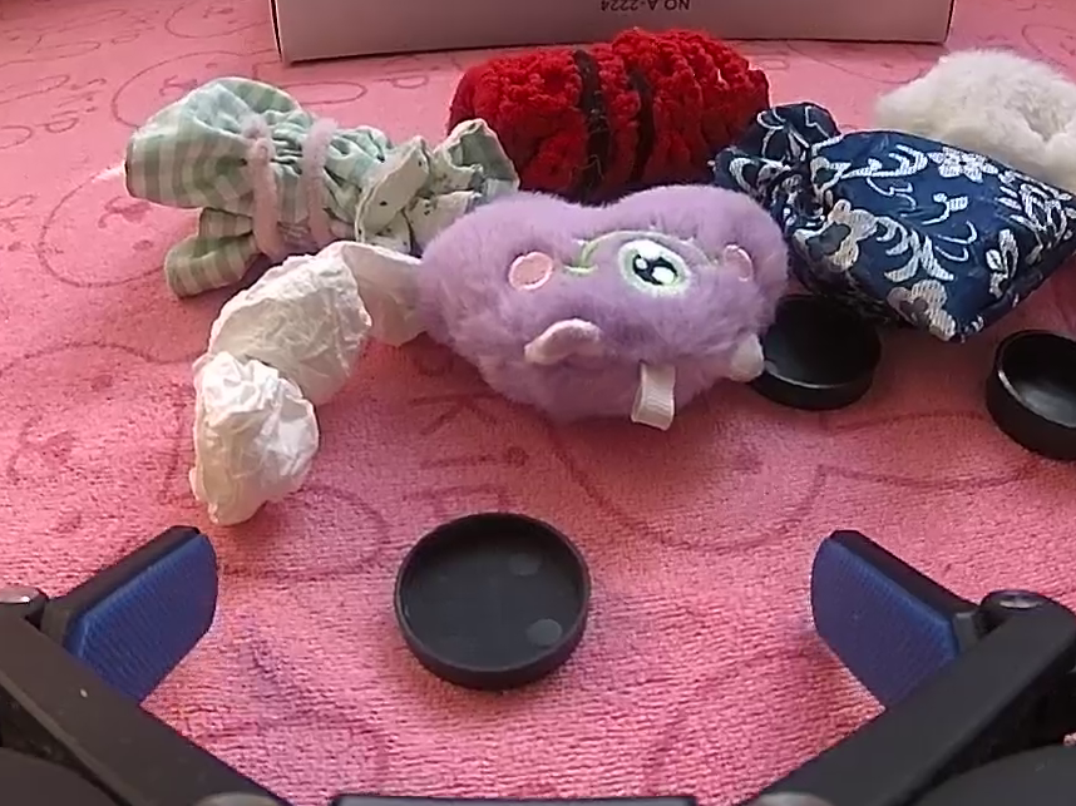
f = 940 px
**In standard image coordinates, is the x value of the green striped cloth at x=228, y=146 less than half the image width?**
yes

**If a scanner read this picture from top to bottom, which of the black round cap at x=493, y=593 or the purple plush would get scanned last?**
the black round cap

